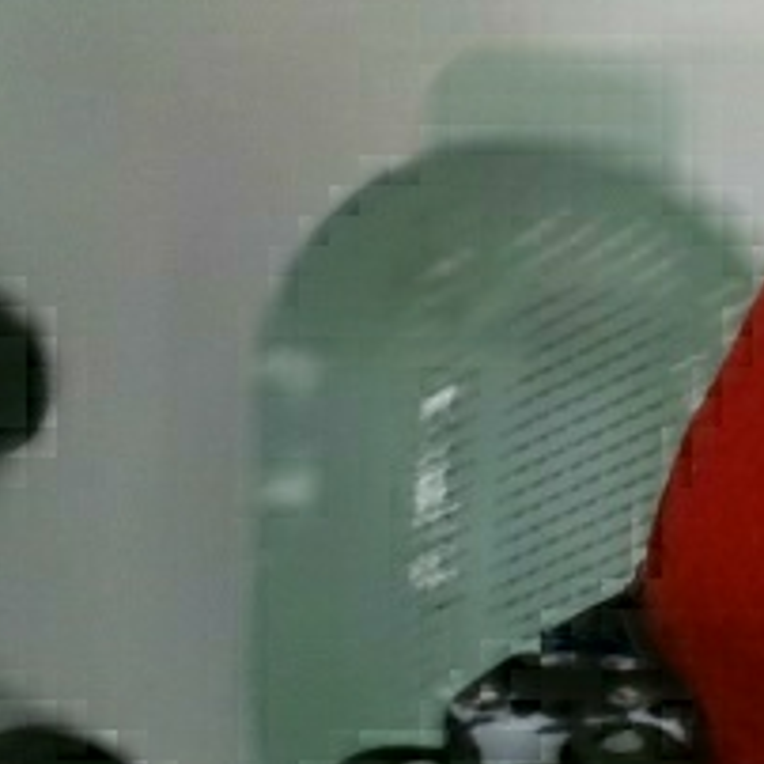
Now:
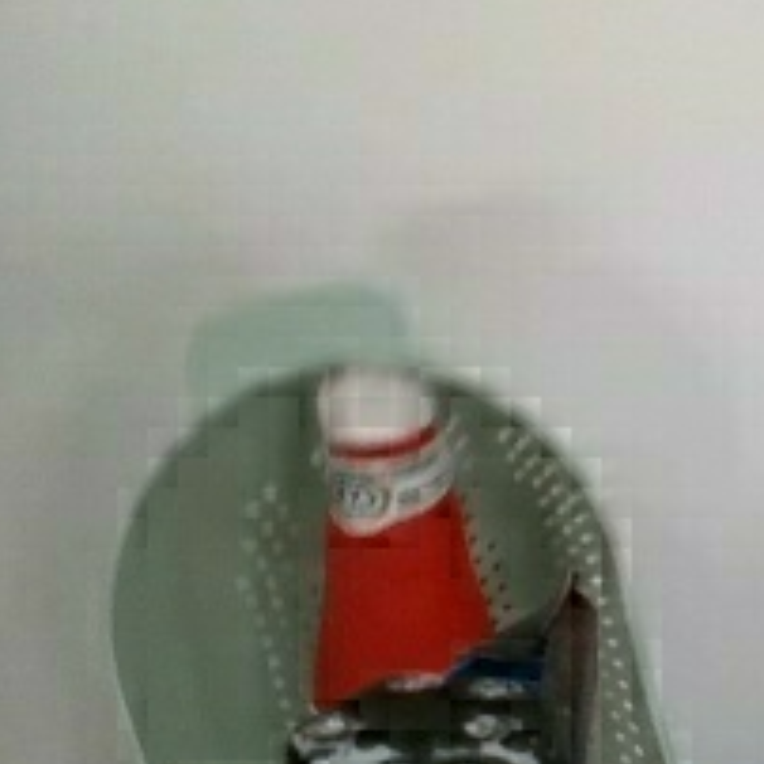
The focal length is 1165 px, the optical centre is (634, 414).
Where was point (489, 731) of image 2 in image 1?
on the gripper
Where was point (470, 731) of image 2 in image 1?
on the gripper
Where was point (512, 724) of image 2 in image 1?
on the gripper
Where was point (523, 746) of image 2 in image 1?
on the gripper
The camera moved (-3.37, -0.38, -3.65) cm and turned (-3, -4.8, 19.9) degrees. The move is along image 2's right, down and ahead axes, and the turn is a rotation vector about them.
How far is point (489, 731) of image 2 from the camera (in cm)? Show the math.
In image 1: it moves with the camera, so can't triangulate
Estimated depth ≈ 11.3 cm
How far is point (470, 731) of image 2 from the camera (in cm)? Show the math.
In image 1: it moves with the camera, so can't triangulate
Estimated depth ≈ 11.4 cm
